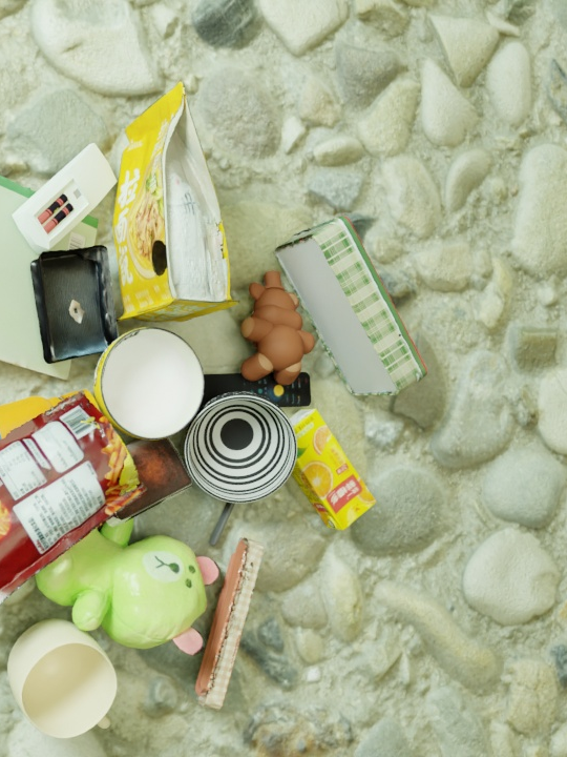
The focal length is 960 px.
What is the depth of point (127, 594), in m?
0.940
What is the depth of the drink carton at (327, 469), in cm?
110.9
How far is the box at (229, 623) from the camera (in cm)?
104.5
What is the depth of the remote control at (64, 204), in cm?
100.4
